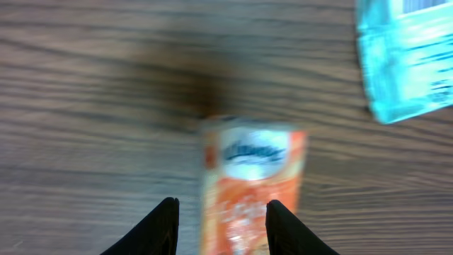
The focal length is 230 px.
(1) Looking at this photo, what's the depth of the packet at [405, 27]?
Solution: around 109 millimetres
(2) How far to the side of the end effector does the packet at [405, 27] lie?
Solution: right 86 millimetres
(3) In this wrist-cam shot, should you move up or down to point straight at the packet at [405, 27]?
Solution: up
